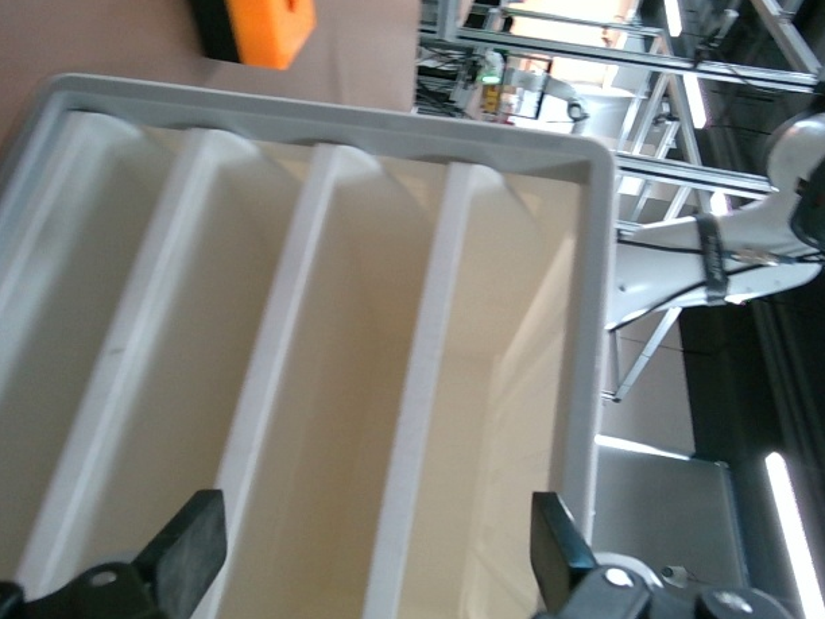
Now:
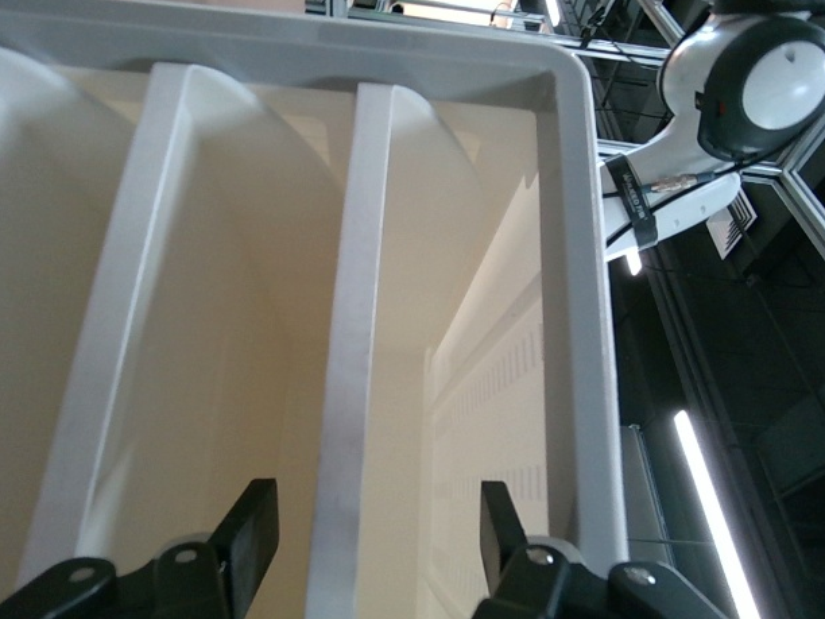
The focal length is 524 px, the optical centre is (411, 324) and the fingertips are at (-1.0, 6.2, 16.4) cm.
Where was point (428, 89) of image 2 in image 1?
[502, 165]
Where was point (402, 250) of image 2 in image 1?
[476, 272]
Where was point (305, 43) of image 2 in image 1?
[417, 135]
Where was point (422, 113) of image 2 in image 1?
[495, 183]
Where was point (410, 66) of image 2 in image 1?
[489, 151]
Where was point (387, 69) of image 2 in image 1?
[472, 153]
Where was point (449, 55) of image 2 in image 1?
[517, 146]
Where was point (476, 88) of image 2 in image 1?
[536, 167]
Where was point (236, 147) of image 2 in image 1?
[361, 195]
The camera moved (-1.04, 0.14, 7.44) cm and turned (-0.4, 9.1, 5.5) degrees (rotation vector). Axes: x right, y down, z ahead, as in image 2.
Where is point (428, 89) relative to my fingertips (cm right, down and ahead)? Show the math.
Same point in image 1: (502, 165)
Lens distortion: small
Without the rotation = (502, 165) rotated by (0.4, -9.1, -5.5) degrees = (403, 159)
Parallax in y = 159 - 89 = 70 px
Pixels from centre = 159 - 324 = -165 px
Depth = (focal length * move down - pixels from centre * move ahead) / parallax = (524 * 0.14 - (-165) * 7.44) / 70 = (73.36 - (-1227.6)) / 70 = 1300.96 / 70 = 18.6 cm
Right of the camera = (x - centre x) * depth / focal length = (428 - 411) * 18.6 / 524 = 0.6 cm
Down from the camera = (y - centre y) * depth / focal length = (89 - 324) * 18.6 / 524 = -8.3 cm
From the fingertips = (right, down, depth) - fingertips = (0.6, -8.3, 18.6) - (-1.0, 6.2, 16.4) = (1.6, -14.5, 2.2) cm
Would the fingertips close on that exact spot? no
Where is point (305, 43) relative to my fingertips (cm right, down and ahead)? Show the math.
Same point in image 1: (417, 135)
Lens distortion: small
Without the rotation = (417, 135) rotated by (0.4, -9.1, -5.5) degrees = (314, 133)
Parallax in y = 133 - 43 = 90 px
Pixels from centre = 133 - 324 = -191 px
Depth = (focal length * move down - pixels from centre * move ahead) / parallax = (524 * 0.14 - (-191) * 7.44) / 90 = (73.36 - (-1421.04)) / 90 = 1494.4 / 90 = 16.6 cm
Right of the camera = (x - centre x) * depth / focal length = (305 - 411) * 16.6 / 524 = -3.4 cm
Down from the camera = (y - centre y) * depth / focal length = (43 - 324) * 16.6 / 524 = -8.9 cm
From the fingertips = (right, down, depth) - fingertips = (-3.4, -8.9, 16.6) - (-1.0, 6.2, 16.4) = (-2.4, -15.1, 0.2) cm
Would the fingertips close on that exact spot? no
